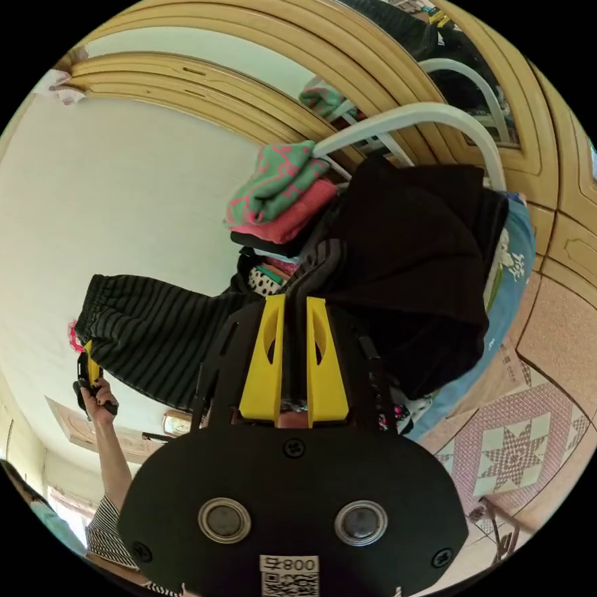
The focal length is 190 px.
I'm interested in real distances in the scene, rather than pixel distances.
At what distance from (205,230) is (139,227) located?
1.019 feet

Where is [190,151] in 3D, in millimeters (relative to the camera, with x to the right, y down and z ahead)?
(-464, -643, 588)

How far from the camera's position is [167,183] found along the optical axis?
602mm

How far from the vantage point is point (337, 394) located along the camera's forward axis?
65 millimetres

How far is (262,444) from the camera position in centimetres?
4.4

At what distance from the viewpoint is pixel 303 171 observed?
0.425m

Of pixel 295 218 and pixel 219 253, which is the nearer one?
pixel 295 218

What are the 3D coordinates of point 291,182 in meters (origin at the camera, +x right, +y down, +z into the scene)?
(-0.016, -0.291, 0.423)

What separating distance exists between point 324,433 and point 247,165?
961 millimetres

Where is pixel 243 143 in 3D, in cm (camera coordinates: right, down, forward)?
(-24.6, -70.4, 66.2)

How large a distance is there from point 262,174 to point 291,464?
0.529 meters

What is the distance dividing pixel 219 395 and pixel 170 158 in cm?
96.5

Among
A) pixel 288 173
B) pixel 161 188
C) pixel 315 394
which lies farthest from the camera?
pixel 161 188

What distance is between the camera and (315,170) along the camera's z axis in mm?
434

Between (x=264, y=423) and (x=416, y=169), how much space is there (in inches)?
13.96

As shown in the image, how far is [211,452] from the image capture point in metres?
0.040

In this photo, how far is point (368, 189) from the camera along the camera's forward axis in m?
0.274

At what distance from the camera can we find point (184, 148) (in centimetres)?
56.9

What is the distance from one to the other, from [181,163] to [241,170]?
0.275m

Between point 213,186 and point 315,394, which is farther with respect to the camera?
point 213,186

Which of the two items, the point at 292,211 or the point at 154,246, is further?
the point at 154,246

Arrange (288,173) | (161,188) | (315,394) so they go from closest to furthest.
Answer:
(315,394) < (288,173) < (161,188)

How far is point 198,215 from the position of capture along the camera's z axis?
0.717m
